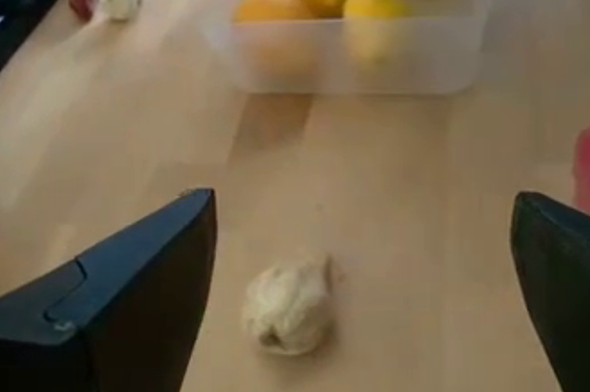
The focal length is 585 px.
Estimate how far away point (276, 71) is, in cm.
39.0
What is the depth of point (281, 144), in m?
0.38
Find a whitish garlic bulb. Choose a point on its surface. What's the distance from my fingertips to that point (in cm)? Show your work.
Where the fingertips would meet: pixel (355, 224), depth: about 11.0 cm
Whitish garlic bulb: pixel (288, 302), depth: about 25.8 cm
Forward = object depth - fingertip depth = 25.8 - 11.0 = 14.8 cm
Right of the fingertips: about -1.6 cm
Down from the fingertips: about 6.1 cm
Distance = sqrt(forward^2 + right^2 + down^2) = sqrt(14.8^2 + (-1.6)^2 + 6.1^2) = 16.1 cm
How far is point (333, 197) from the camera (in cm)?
33.9
